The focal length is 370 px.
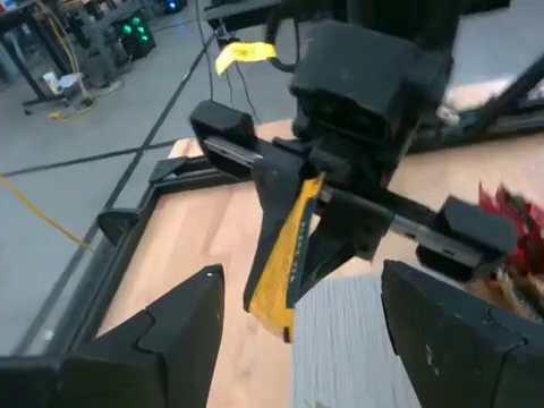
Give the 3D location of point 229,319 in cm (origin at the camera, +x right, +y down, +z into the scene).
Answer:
(-4.8, 13.0, 41.1)

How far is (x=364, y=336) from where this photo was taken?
1.172 feet

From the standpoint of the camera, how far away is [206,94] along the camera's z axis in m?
3.180

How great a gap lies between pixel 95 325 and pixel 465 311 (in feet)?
1.558

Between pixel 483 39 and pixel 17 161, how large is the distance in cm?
386.9

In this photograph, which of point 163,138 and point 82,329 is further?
point 163,138

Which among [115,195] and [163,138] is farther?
[163,138]

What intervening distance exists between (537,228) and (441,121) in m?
0.285

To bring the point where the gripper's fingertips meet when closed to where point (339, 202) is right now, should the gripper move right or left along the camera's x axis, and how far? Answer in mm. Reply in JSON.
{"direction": "right", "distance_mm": 25}

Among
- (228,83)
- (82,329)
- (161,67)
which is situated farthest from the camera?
(161,67)

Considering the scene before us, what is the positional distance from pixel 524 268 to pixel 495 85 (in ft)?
1.435

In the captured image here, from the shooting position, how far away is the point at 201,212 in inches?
22.47

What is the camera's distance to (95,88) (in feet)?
13.377

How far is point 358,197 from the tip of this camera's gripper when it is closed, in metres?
0.081

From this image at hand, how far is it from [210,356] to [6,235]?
2842mm

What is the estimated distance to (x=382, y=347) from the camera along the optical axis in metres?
0.345

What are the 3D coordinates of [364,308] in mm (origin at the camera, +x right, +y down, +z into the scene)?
(95, 108, 379)

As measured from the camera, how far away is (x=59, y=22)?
388.2 cm

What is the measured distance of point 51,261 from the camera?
2.006 metres

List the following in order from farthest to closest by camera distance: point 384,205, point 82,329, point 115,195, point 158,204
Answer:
point 115,195 > point 158,204 > point 82,329 > point 384,205

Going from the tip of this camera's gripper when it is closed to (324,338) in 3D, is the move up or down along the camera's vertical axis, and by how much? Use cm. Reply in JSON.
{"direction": "down", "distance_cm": 11.4}

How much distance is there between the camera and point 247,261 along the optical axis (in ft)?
1.542

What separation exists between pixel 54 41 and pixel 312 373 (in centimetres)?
474.8

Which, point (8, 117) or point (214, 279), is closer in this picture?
point (214, 279)

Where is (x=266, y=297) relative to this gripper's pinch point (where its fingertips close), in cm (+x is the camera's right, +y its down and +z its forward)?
(-1.1, 2.1, 5.2)

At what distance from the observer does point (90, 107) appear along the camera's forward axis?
3725 millimetres

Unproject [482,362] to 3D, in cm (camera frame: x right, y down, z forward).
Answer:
(3.6, 2.7, 6.2)
